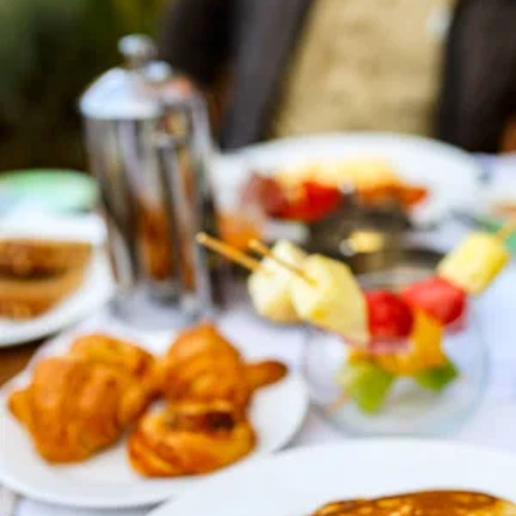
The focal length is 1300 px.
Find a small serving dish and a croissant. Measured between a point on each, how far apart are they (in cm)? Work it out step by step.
Small serving dish: at (398, 391), depth: about 76.2 cm
Croissant: at (73, 408), depth: about 69.5 cm
Difference in the image plane: about 17.7 cm
Depth difference = 76.2 - 69.5 = 6.7 cm
Distance = sqrt(difference in the image plane^2 + depth difference^2) = sqrt(17.7^2 + 6.7^2) = 18.9 cm
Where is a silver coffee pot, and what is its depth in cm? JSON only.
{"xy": [155, 190], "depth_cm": 83.9}
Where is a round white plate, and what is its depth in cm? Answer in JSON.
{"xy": [399, 153], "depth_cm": 113.3}
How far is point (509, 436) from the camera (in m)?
0.73
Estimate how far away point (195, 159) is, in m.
0.85
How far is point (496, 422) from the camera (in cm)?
74.5
